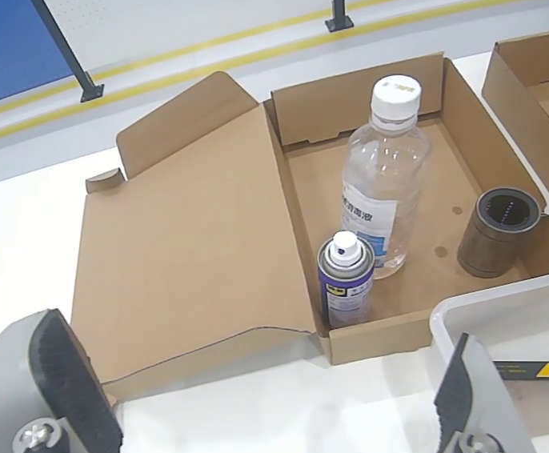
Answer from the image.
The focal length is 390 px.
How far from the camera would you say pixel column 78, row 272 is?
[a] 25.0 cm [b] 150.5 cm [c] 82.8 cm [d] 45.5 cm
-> d
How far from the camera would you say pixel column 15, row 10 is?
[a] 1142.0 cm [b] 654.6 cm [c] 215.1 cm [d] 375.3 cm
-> c
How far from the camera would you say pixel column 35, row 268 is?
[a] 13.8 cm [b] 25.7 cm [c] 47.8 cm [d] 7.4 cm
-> c
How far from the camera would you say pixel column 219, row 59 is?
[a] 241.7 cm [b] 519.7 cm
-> a
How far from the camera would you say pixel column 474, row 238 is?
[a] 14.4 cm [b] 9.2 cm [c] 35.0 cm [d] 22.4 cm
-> c
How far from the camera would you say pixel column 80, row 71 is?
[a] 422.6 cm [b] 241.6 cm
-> b
